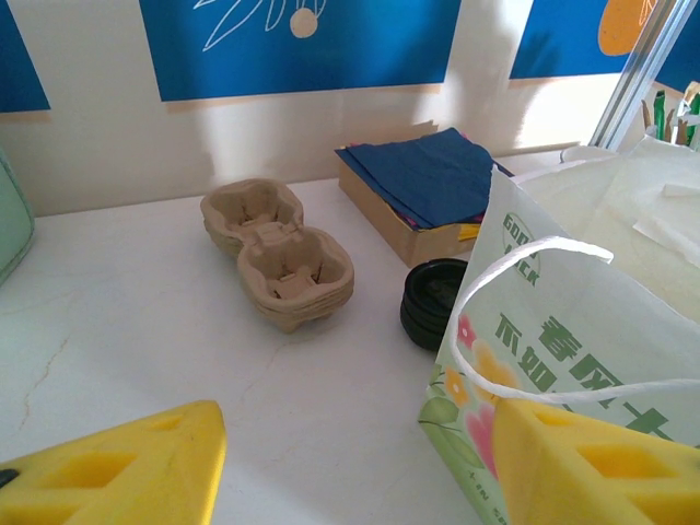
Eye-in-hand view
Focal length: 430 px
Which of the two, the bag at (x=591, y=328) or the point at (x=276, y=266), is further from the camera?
the point at (x=276, y=266)

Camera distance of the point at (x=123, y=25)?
~48.2 centimetres

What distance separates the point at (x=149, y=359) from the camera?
~41.3 centimetres

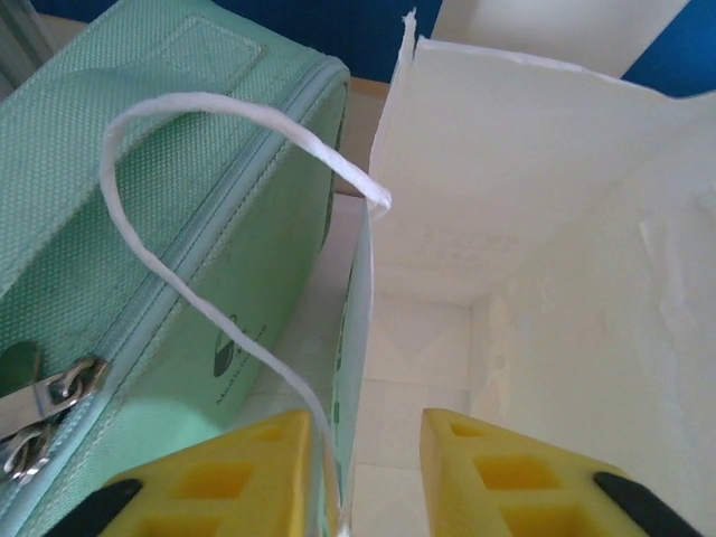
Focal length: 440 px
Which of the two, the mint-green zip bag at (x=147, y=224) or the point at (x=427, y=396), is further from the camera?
the point at (x=427, y=396)

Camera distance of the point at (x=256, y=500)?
~5.9 centimetres

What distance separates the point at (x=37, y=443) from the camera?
~10.8 centimetres

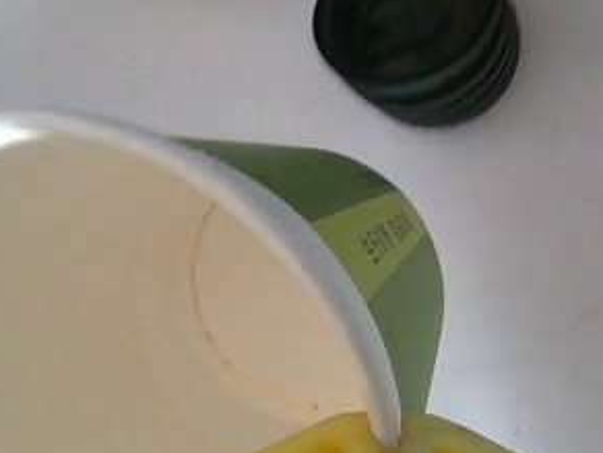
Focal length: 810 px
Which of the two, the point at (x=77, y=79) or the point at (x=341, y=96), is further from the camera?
the point at (x=77, y=79)

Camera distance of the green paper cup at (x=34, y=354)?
~14.9 centimetres

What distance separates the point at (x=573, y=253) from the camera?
~40.0 centimetres

